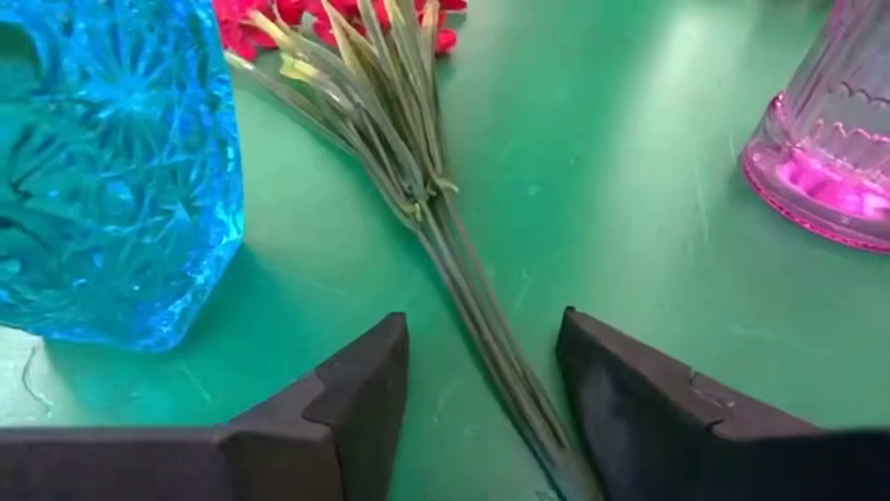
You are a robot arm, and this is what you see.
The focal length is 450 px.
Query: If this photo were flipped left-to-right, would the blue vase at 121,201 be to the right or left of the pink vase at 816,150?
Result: Right.
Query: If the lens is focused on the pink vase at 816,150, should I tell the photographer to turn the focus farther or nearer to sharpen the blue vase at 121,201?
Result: Nearer.
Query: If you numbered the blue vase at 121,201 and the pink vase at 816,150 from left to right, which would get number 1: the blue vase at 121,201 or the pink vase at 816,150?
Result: The blue vase.
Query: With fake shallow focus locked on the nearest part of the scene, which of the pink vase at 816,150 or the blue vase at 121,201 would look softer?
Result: The pink vase.
